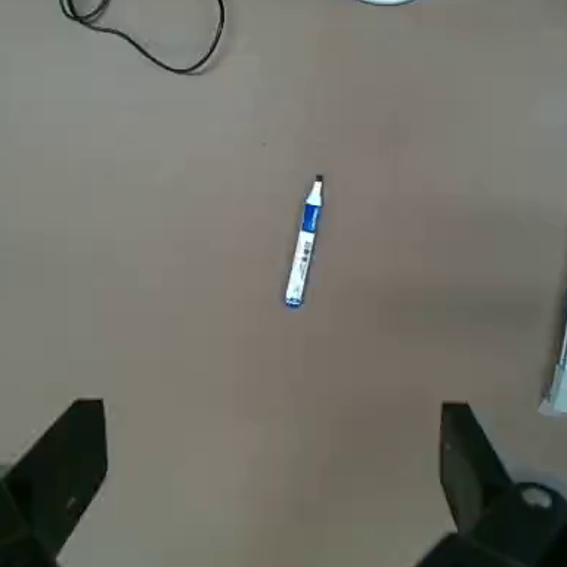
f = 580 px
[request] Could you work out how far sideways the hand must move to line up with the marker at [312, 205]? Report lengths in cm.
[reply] right: 0.7 cm
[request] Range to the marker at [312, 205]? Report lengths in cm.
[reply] 57.2 cm
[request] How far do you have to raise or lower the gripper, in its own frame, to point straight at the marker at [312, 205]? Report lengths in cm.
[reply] up: 1.7 cm
